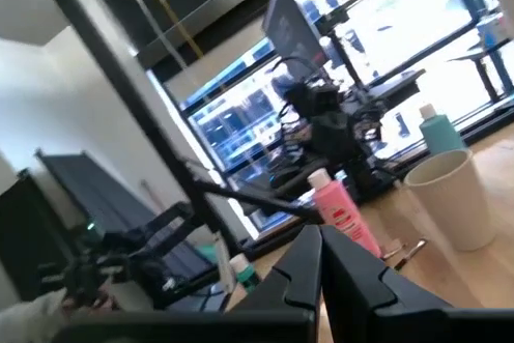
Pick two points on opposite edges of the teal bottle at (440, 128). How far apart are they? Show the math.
True size ≈ 4.2 cm
Edge pixels: (424, 137), (450, 124)
Size in pixels = √((450 - 424)² + (137 - 124)²) = 29 px
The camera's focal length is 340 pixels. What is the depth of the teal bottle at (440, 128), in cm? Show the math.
Distance from the camera = focal length · true size / size in pixels = 340 · 4.2 / 29 = 49.2 cm
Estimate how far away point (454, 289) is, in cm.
37.2
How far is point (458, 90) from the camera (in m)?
3.510
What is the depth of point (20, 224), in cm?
243.0
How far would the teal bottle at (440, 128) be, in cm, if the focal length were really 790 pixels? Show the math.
Distance from the camera = focal length · true size / size in pixels = 790 · 4.2 / 29 = 114.4 cm
